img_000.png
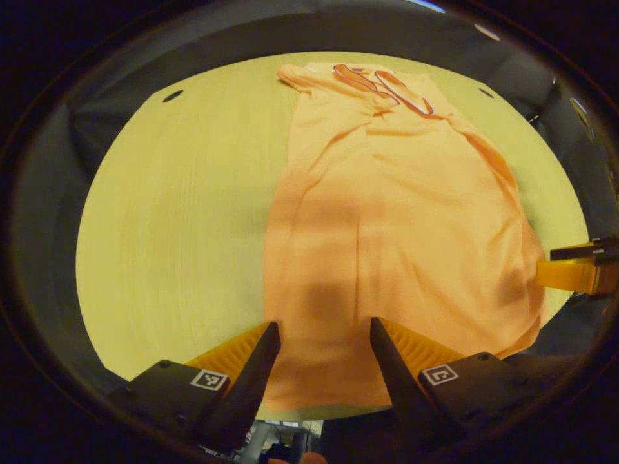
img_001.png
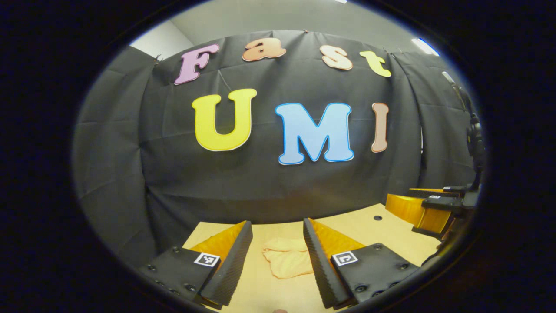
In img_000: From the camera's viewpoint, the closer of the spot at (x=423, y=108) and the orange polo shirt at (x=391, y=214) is the orange polo shirt at (x=391, y=214).
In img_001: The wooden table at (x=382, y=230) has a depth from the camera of 18.3 in.
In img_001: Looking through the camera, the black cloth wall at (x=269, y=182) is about 27.9 in away.
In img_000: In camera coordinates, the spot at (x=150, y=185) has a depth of 8.2 in.
